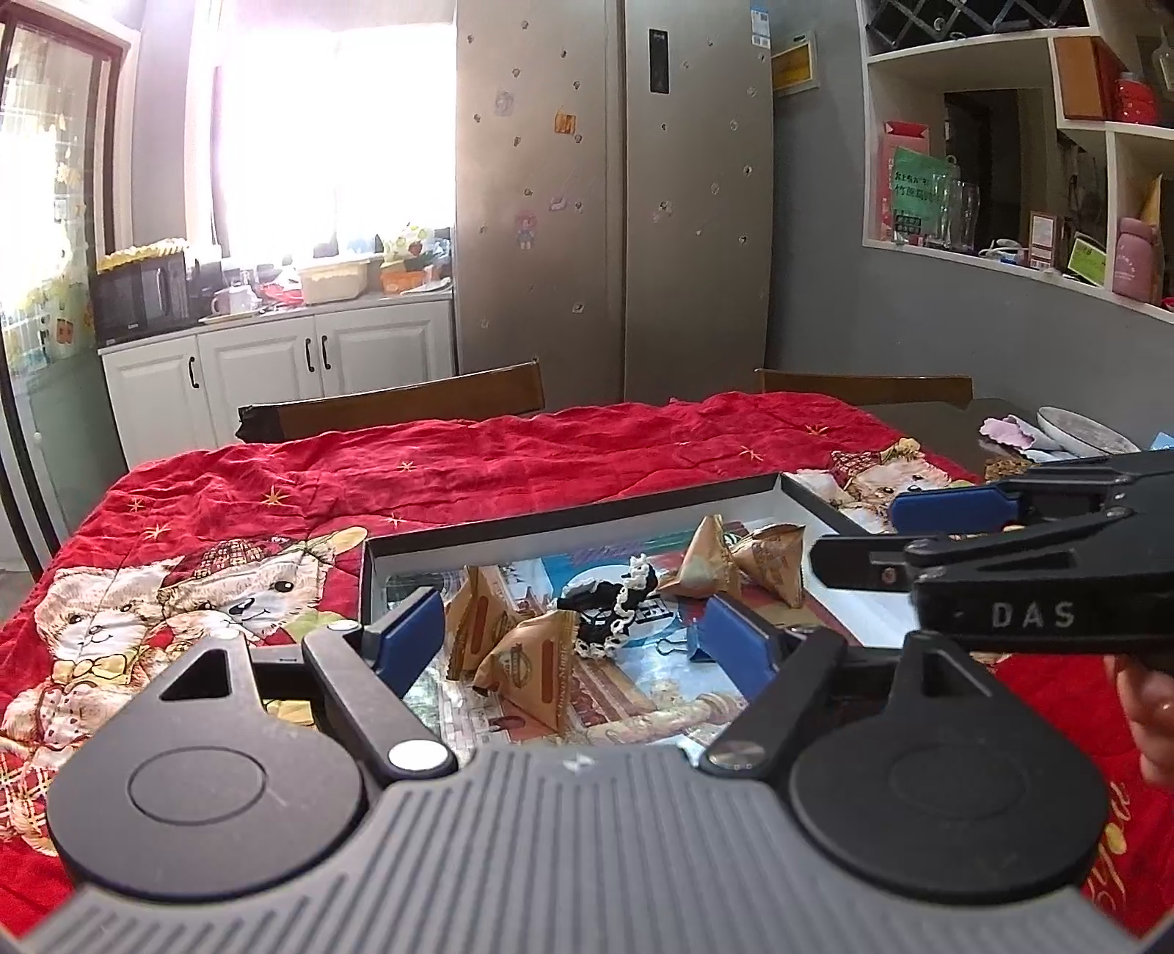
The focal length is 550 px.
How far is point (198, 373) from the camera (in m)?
1.519
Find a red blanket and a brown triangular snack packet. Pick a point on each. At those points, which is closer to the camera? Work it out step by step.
Red blanket: pixel (242, 541), depth ≈ 38.8 cm
Brown triangular snack packet: pixel (706, 571), depth ≈ 31.6 cm
Comparison: 31.6 < 38.8
Closer: brown triangular snack packet
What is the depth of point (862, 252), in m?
1.208
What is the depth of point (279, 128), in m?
1.649
